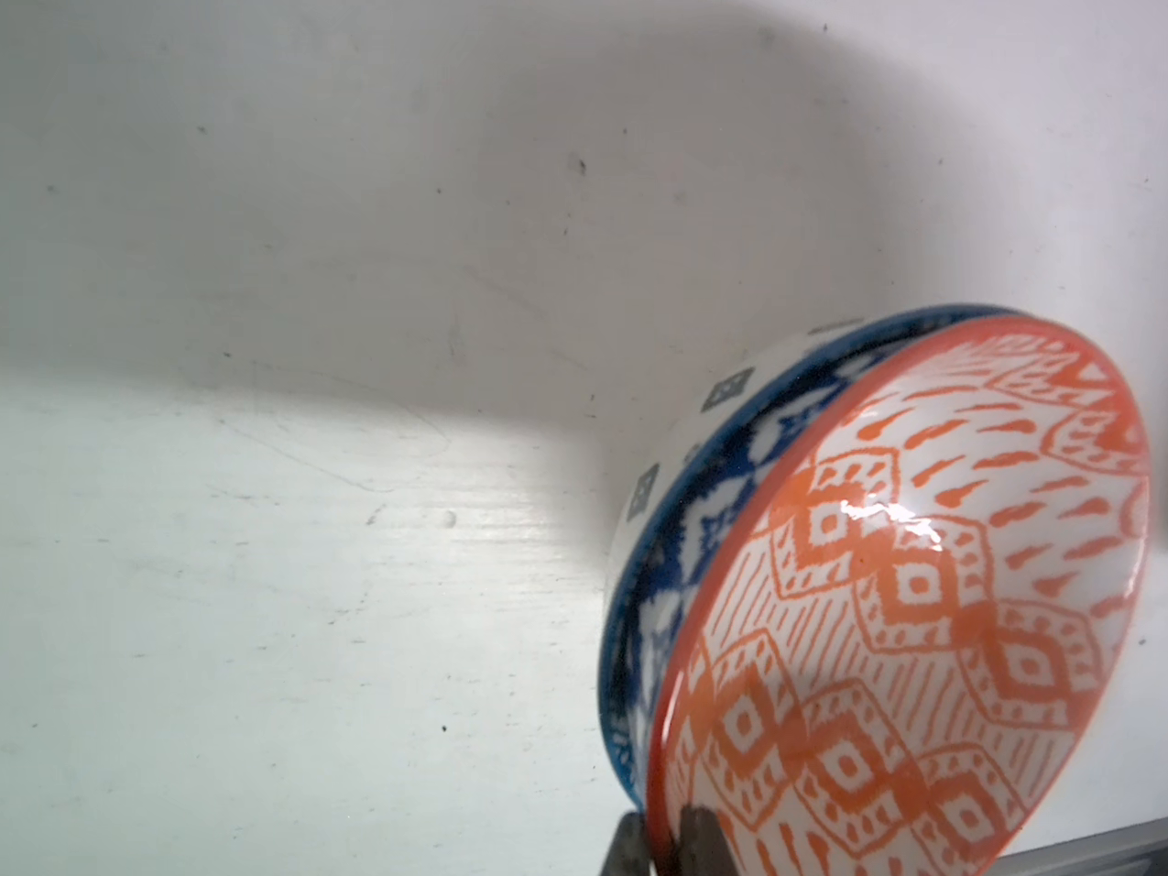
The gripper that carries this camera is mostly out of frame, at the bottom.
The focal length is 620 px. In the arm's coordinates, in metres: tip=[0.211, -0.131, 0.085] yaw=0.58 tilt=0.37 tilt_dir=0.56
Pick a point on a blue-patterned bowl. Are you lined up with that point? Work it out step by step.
Blue-patterned bowl: pixel (690, 518)
Where the gripper would land: (567, 566)
Gap right in the image ≈ 0.006 m
Gap up in the image ≈ 0.046 m
Image right, in the arm's axes = (cos(yaw), sin(yaw)) = (cos(0.58), sin(0.58)) = (0.836, 0.548)
Image up, in the arm's axes = (-sin(yaw), cos(yaw)) = (-0.548, 0.836)
Move = gap right · image right + gap up · image up = 0.006 · (0.836, 0.548) + 0.046 · (-0.548, 0.836) = (-0.020, 0.042) m
Target = tip + move = (0.211, -0.131) + (-0.020, 0.042) = (0.191, -0.089) m
Distance to move = √((-0.020)² + 0.042²) = 0.047 m
Lined up (within 0.02 m)? 0.047 ≥ 0.02, so no
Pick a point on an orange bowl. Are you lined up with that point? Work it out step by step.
Orange bowl: pixel (899, 634)
Where the gripper would land: (567, 566)
Gap right in the image ≈ 0.072 m
Gap up in the image ≈ -0.012 m
Image right, in the arm's axes = (cos(yaw), sin(yaw)) = (cos(0.58), sin(0.58)) = (0.836, 0.548)
Image up, in the arm's axes = (-sin(yaw), cos(yaw)) = (-0.548, 0.836)
Move = gap right · image right + gap up · image up = 0.072 · (0.836, 0.548) + (-0.012) · (-0.548, 0.836) = (0.067, 0.029) m
Target = tip + move = (0.211, -0.131) + (0.067, 0.029) = (0.278, -0.102) m
Distance to move = √(0.067² + 0.029²) = 0.073 m
Lined up (within 0.02 m)? 0.073 ≥ 0.02, so no
